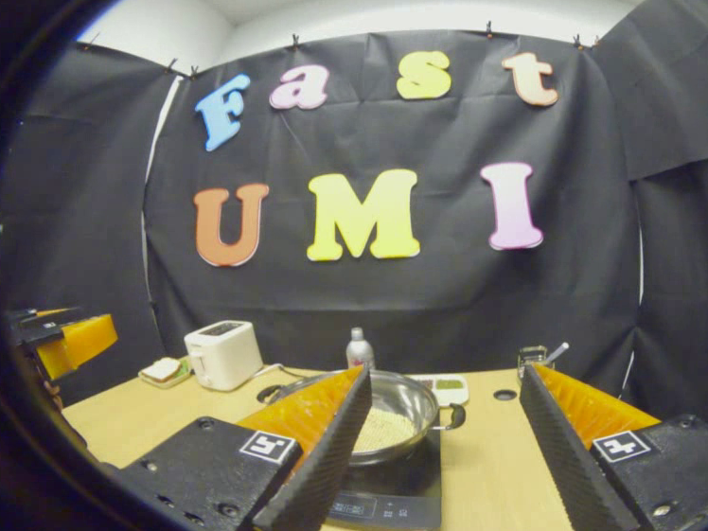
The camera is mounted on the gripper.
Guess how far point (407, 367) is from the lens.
35.1 in
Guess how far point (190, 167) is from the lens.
39.3 in
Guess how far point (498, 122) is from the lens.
31.4 in
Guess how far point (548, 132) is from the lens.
28.9 in
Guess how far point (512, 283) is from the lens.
31.4 in
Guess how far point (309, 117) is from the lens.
38.2 in
